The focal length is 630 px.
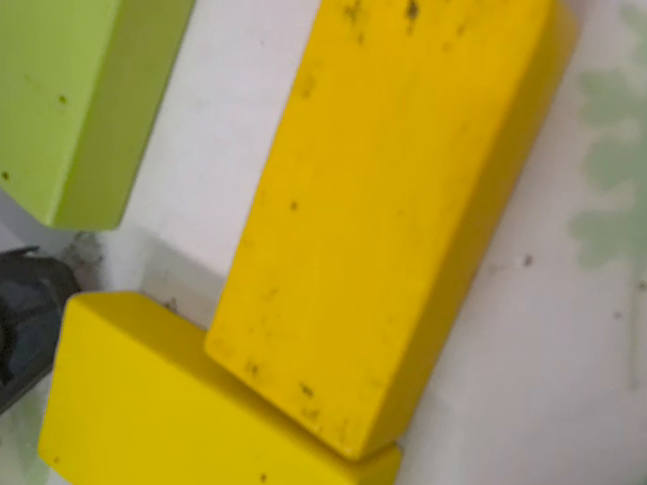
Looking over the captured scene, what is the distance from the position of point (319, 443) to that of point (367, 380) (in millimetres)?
12

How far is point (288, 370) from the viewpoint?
0.09m

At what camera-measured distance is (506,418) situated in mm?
85

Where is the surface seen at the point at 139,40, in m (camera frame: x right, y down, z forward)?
(-0.029, -0.030, 0.108)

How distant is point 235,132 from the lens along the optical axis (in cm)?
11.0

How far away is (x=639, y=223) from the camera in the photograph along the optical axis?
7.6cm

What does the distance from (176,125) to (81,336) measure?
3.7 cm

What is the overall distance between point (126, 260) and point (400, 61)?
0.07 m

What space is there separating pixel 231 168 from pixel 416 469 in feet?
0.18

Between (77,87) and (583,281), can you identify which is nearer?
(583,281)

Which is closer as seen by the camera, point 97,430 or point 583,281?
point 583,281

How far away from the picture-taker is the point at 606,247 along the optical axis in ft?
0.26

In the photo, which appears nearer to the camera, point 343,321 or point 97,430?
point 343,321

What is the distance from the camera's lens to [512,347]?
0.278 ft

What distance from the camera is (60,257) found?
13.4cm

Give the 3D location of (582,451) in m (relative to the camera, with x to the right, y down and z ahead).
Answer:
(0.035, 0.026, 0.079)

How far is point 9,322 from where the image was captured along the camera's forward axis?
0.12 meters

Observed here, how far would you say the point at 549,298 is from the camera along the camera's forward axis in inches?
3.22

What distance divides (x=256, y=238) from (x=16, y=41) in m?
0.06

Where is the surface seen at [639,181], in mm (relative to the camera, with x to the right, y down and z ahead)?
(40, -7, 76)
